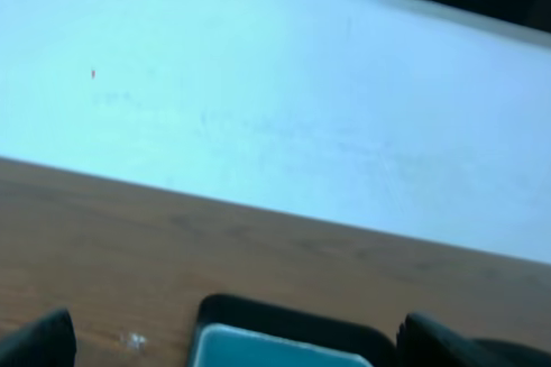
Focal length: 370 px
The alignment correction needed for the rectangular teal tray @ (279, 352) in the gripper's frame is 4.0 centimeters right and 20.3 centimeters down.
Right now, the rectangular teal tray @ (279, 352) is 26.8 centimeters from the gripper tips.
